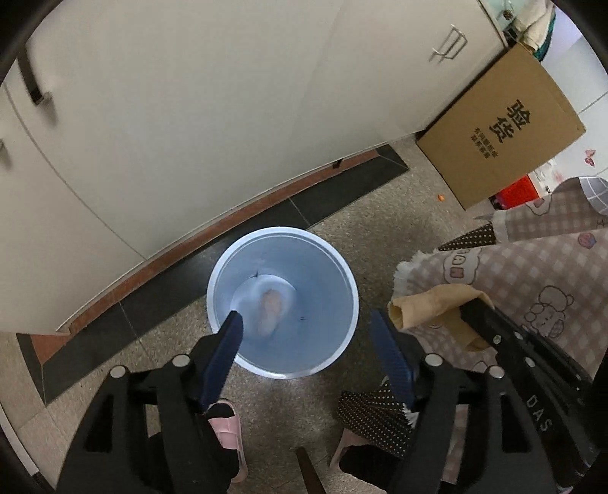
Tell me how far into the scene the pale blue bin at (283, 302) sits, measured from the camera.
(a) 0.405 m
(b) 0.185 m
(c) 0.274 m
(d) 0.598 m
d
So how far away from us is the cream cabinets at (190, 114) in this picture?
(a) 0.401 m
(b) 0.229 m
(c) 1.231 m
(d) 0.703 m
b
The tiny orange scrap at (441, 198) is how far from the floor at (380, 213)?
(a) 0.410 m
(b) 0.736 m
a
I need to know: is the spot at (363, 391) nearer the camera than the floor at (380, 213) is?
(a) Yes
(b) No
a
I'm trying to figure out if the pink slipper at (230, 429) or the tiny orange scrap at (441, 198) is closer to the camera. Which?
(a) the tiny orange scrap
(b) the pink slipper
b
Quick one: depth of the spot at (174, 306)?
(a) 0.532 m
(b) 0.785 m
a
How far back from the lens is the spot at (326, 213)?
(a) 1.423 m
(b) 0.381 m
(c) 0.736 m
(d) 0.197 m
c
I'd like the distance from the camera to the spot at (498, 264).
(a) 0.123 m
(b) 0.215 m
b
